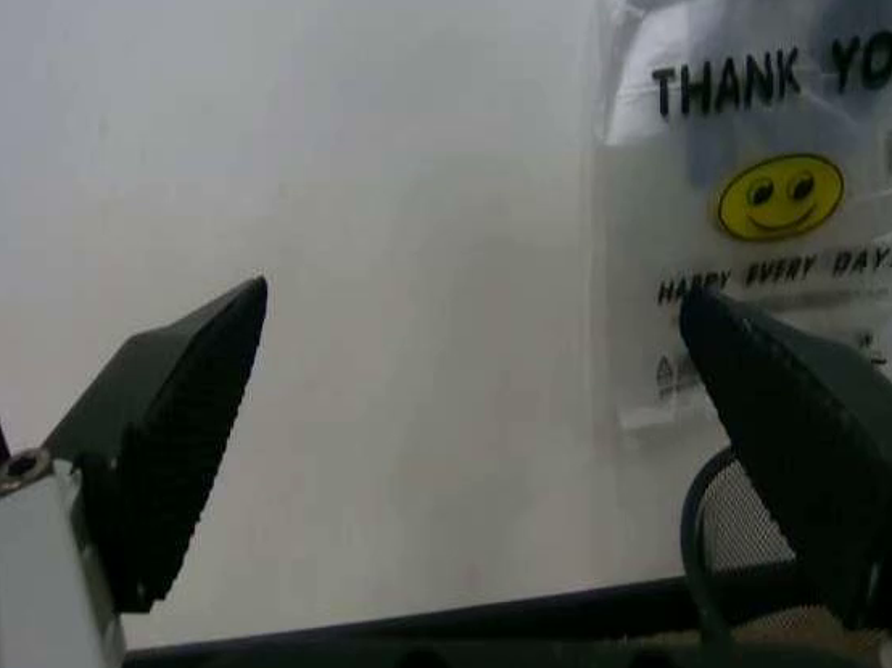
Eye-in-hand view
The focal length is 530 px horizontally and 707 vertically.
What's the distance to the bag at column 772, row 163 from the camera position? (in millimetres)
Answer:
463 mm
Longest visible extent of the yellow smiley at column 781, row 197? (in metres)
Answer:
0.112 m
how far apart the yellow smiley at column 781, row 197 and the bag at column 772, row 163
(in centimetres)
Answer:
2.7 cm
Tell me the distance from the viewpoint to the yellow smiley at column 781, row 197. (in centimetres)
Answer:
47.1 cm
